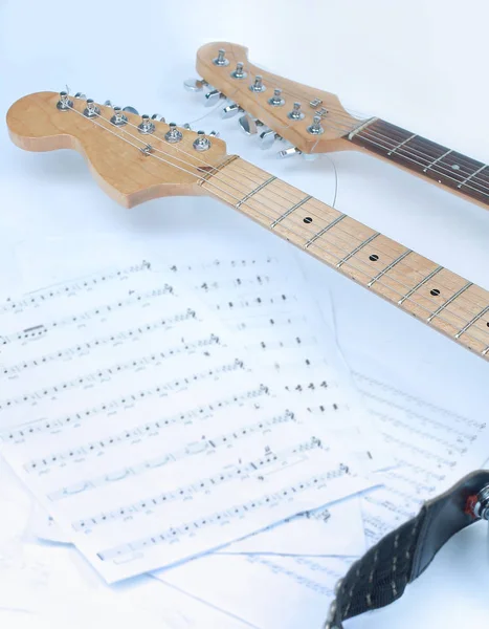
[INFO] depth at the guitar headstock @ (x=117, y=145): 124 cm
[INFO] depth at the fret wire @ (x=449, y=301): 111 cm
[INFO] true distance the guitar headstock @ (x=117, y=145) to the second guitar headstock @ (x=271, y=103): 14 cm
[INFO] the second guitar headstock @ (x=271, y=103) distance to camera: 130 cm
